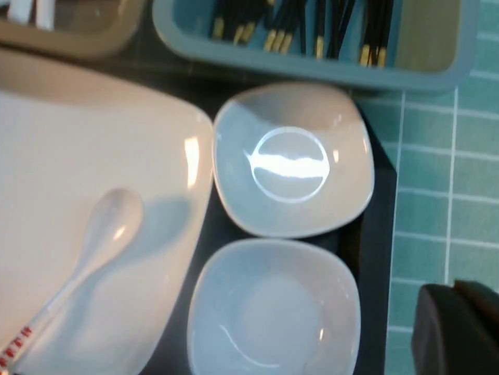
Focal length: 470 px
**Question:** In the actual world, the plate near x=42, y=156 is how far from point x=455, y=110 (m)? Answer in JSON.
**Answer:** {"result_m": 0.358}

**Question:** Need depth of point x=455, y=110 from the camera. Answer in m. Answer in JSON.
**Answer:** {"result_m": 0.418}

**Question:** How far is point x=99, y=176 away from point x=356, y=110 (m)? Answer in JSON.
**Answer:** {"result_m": 0.216}

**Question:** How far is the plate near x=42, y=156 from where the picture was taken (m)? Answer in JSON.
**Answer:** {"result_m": 0.398}

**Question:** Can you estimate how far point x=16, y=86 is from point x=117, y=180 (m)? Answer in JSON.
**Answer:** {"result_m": 0.114}

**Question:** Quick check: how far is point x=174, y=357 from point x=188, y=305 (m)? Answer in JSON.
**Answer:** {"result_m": 0.040}

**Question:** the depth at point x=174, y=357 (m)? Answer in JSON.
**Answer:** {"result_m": 0.372}

